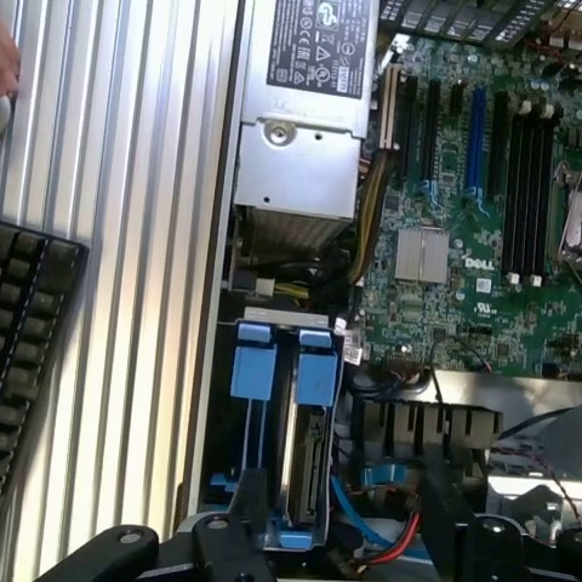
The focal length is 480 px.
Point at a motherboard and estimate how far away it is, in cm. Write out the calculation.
Pixel: (526, 257)
Opposite edges: (516, 376), (541, 46)
Size in the image = sqrt((541 - 516)**2 + (376 - 46)**2) = 331 px
Actual size ~ 28.9 cm
Distance = focal length * actual size / size in the image = 480 * 28.9 / 331 = 41.9 cm
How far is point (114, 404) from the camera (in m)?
0.392
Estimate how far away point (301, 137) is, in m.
0.245
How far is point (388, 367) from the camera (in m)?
0.388
